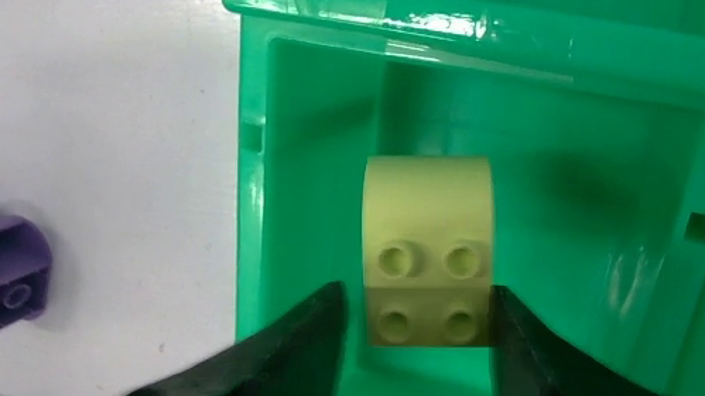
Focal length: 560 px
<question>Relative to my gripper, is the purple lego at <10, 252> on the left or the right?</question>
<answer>For the purple lego at <10, 252>, it's left.</answer>
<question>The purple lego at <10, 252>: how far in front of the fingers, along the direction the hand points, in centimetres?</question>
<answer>Close to 7.8 cm.</answer>
